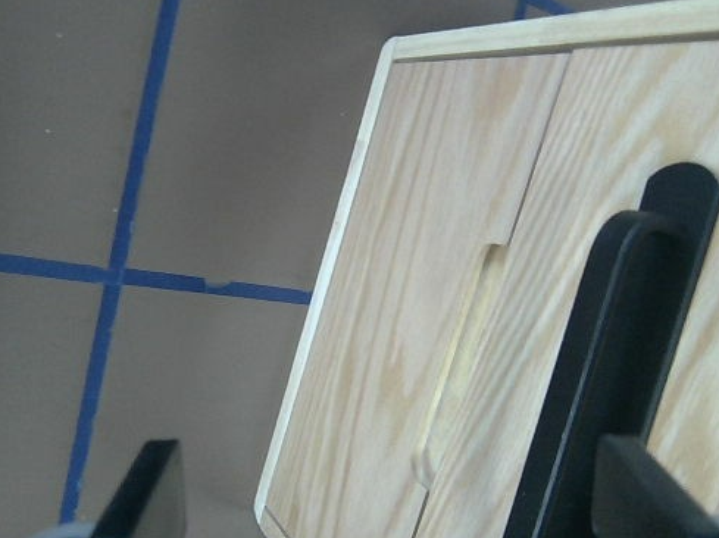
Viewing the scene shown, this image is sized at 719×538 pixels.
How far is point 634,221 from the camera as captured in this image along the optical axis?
0.787ft

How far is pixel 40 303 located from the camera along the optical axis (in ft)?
1.236

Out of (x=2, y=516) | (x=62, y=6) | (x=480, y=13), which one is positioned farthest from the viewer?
(x=480, y=13)

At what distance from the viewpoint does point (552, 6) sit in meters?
0.494

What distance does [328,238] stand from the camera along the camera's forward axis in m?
0.444

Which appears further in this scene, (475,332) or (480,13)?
(480,13)

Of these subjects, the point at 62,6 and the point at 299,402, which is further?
the point at 299,402

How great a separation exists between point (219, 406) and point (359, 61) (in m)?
0.234

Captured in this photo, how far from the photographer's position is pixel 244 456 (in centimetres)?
44.6

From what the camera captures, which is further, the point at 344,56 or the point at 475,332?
the point at 344,56

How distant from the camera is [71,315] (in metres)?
0.385

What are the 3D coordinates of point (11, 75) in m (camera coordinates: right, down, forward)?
(-0.180, -0.100, 0.353)

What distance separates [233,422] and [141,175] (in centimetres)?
16.5

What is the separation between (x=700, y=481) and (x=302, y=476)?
0.248m

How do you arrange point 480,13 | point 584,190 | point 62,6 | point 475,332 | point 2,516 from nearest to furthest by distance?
1. point 584,190
2. point 475,332
3. point 62,6
4. point 2,516
5. point 480,13

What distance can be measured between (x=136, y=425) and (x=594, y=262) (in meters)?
0.292

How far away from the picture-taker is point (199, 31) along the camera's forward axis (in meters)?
0.389

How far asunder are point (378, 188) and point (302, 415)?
15.1 centimetres

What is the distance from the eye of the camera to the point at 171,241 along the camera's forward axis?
0.402m

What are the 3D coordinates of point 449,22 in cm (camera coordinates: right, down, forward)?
(5.8, -16.1, 45.6)

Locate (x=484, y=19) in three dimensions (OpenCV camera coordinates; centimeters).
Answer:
(8.3, -16.6, 46.8)

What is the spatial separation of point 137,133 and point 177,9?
0.234ft

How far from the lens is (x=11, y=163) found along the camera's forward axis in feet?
1.178
